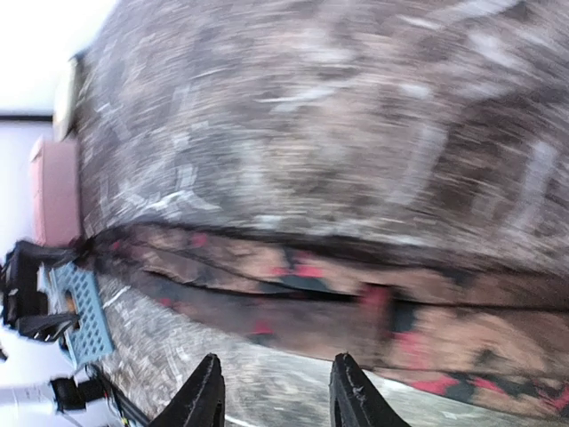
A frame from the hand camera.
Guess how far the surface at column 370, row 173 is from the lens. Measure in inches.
5.7
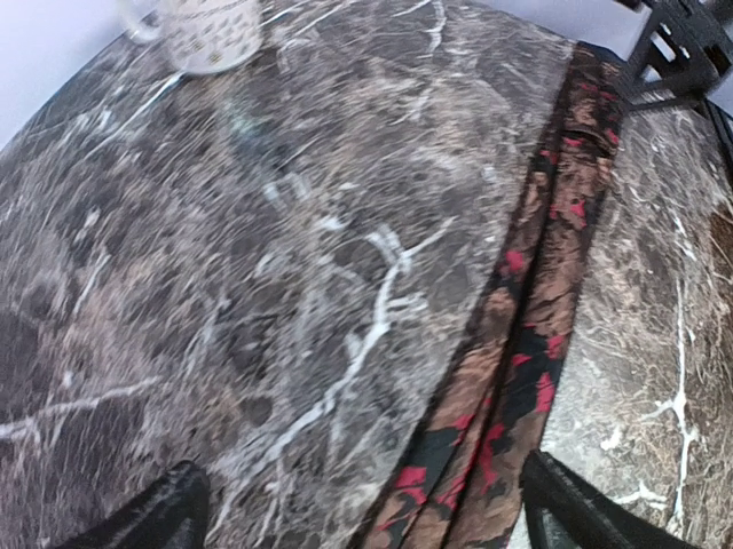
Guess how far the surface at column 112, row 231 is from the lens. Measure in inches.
8.7
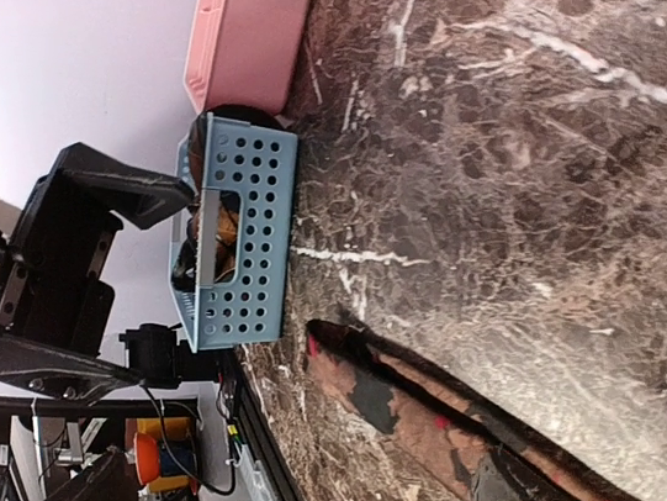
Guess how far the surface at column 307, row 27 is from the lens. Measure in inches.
14.4
